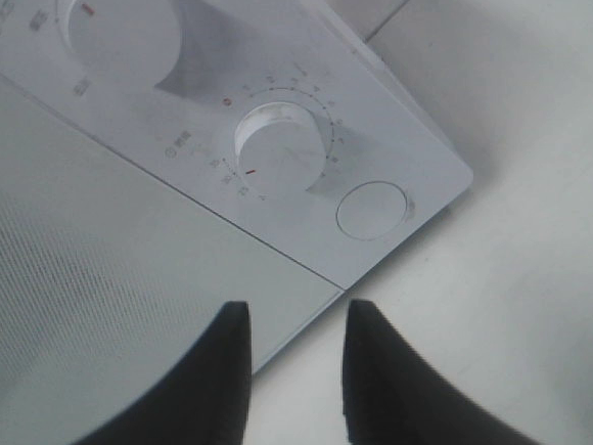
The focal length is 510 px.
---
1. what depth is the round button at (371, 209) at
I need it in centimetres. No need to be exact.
25
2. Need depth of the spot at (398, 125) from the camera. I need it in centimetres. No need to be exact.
22
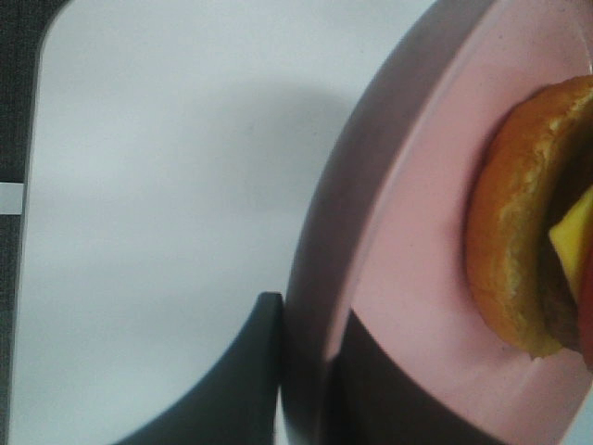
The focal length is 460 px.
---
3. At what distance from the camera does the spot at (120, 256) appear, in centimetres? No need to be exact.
26
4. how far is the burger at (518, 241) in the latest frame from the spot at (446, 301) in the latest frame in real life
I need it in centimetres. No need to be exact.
3
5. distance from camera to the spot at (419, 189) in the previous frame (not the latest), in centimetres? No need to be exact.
25
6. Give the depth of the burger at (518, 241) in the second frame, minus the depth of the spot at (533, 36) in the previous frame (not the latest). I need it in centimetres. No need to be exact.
-15
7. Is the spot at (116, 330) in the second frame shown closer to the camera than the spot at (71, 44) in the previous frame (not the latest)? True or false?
False.
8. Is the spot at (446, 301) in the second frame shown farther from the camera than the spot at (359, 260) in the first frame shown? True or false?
False.
